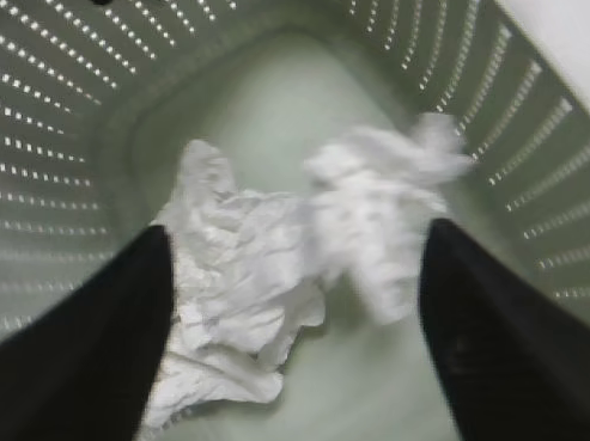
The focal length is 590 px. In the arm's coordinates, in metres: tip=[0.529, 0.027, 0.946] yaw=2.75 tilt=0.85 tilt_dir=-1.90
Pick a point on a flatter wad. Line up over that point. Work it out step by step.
Flatter wad: at (221, 280)
Spot straight below the gripper: (321, 352)
Error right in the image: about -0.045 m
Error up in the image: about 0.031 m
Image right, in the arm's axes = (cos(yaw), sin(yaw)) = (cos(2.75), sin(2.75)) = (-0.924, 0.382)
Image up, in the arm's axes = (-sin(yaw), cos(yaw)) = (-0.382, -0.924)
Move = error right * image right + error up * image up = -0.045 * (-0.924, 0.382) + 0.031 * (-0.382, -0.924) = (0.030, -0.046) m
Target = tip + move = (0.529, 0.027) + (0.030, -0.046) = (0.559, -0.019) m
Distance to move = sqrt(0.030^2 + (-0.046)^2) = 0.055 m
Already lined up (within 0.02 m)? 0.055 >= 0.02, so no
